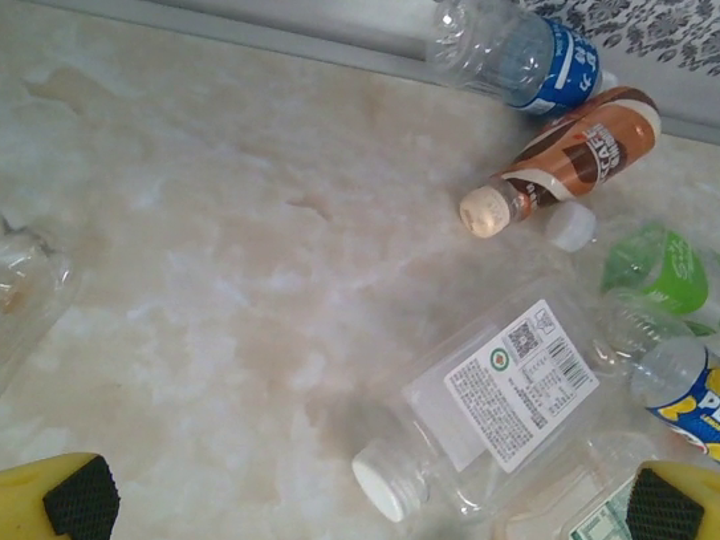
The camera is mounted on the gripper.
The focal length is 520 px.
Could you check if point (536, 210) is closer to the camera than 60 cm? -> Yes.
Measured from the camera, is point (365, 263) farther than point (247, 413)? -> Yes.
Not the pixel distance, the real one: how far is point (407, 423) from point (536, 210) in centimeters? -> 18.5 cm.
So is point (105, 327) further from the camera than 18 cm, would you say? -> Yes.
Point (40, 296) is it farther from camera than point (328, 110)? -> No.
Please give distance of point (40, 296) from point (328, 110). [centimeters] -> 21.0 cm.
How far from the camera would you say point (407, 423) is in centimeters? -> 25.7 cm.
